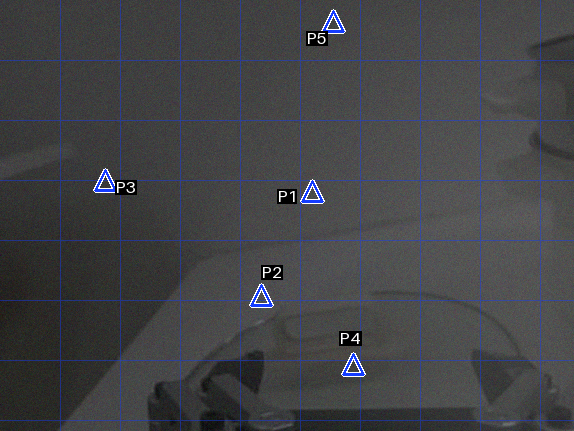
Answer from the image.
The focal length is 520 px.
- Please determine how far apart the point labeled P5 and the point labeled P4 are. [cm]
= 46.2
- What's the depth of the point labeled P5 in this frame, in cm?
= 69.1
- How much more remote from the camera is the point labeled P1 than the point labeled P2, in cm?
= 14.5
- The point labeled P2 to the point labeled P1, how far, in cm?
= 20.5
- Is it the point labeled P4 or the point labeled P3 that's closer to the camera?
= point labeled P4
